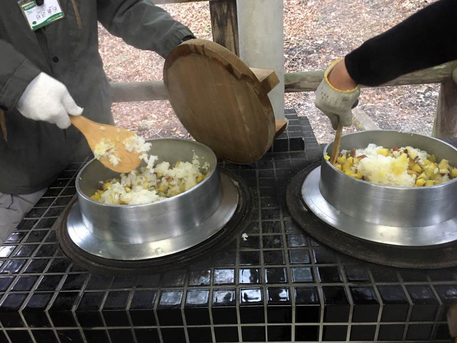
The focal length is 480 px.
A gripper closing on the wooden rice paddle located at (112, 135) needs an opening of about 4in.
The physical width of the white work glove located at (336, 100) comes out to 4in.
Tip to tip, the pot rim located at (154, 203) measures about 12in.
The width across the wooden pot lid works out to 13in.
The distance from the camera to the white work glove located at (336, 100) comes out to 41in.
